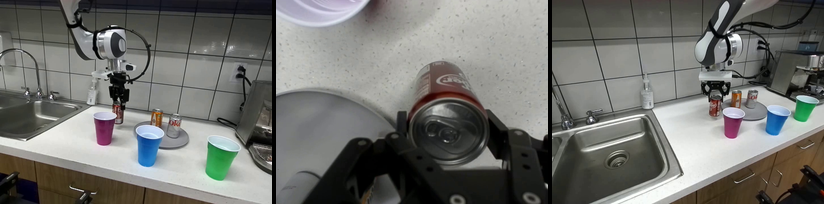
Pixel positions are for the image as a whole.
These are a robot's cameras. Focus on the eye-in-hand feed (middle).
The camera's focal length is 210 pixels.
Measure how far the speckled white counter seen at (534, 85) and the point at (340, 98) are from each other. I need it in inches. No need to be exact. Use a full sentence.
The distance separating the speckled white counter seen at (534, 85) and the point at (340, 98) is roughly 10in.
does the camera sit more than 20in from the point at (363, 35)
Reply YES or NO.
NO
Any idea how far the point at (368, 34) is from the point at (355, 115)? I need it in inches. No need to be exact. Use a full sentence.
The 3D distance between the point at (368, 34) and the point at (355, 115) comes to 4in.
